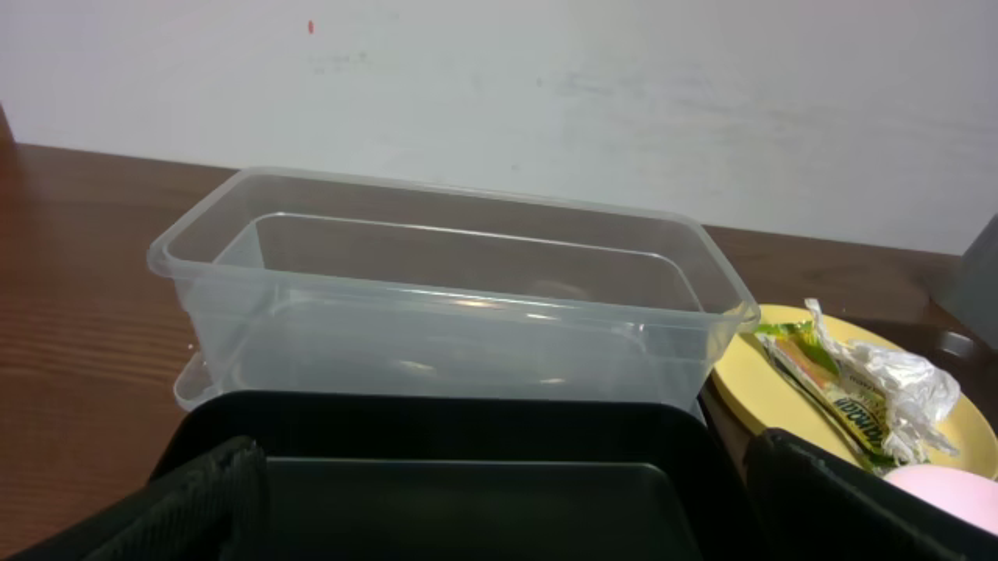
1. how far is the food wrapper located at (878, 388) in front of gripper along the direction its pointing
(Unit: cm) Round it.
20
2. Where does the food wrapper located at (878, 388) sit, left or right, with respect to the gripper?
right
